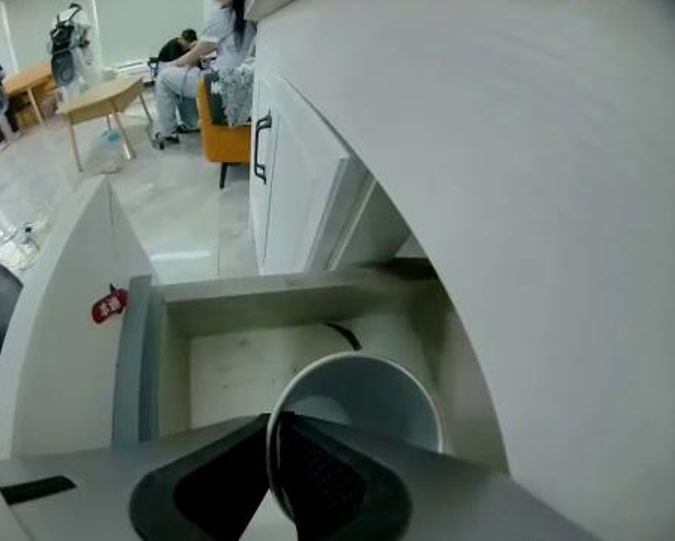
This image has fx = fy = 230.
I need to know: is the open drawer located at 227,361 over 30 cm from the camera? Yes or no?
No

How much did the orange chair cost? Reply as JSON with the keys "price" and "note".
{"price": null, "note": "The photo doesn't show what the chair cost."}

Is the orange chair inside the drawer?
No, it's on the floor.

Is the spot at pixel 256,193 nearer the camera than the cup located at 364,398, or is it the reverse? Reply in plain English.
The cup located at 364,398 is nearer the lens.

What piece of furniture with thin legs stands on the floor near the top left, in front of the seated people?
A wooden table.

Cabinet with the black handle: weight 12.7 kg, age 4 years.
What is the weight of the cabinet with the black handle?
12.7 kg

